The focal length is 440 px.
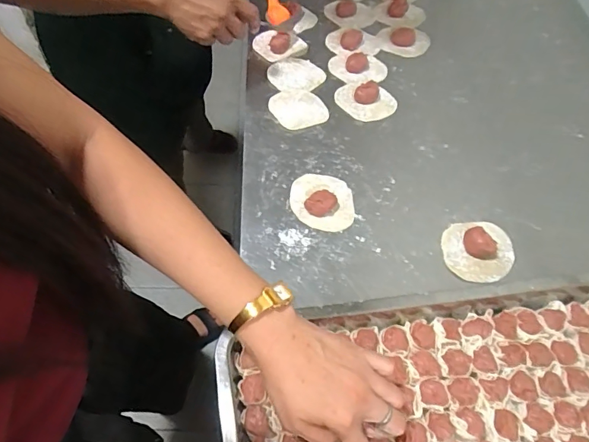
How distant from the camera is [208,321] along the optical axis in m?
1.253

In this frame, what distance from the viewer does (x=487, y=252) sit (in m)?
0.531

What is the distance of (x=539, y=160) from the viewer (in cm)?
63.0

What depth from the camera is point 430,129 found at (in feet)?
2.146

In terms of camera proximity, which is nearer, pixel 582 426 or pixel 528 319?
pixel 582 426

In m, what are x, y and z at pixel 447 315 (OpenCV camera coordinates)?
(0.159, 0.099, 0.478)

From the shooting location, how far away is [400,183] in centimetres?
60.2

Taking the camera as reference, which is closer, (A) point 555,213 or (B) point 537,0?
(A) point 555,213

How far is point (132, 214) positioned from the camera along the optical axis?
0.331 metres

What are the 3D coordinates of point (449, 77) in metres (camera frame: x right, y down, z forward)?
(0.244, -0.228, 0.727)

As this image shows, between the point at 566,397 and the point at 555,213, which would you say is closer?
the point at 566,397

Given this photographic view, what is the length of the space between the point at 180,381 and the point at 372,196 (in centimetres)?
51.3

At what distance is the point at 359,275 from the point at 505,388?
18.0cm

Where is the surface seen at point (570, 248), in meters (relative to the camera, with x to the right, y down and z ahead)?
(0.326, 0.032, 0.552)

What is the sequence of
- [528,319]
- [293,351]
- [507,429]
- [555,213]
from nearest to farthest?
[293,351] → [507,429] → [528,319] → [555,213]

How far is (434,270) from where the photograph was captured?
0.539 m

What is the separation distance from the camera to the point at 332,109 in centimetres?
66.6

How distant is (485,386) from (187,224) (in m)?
0.320

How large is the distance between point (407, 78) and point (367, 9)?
0.650 feet

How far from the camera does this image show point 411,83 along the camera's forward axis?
0.703 m

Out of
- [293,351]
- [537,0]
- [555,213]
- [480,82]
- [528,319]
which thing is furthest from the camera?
[537,0]

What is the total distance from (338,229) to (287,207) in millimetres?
72

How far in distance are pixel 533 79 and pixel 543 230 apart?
0.920 feet
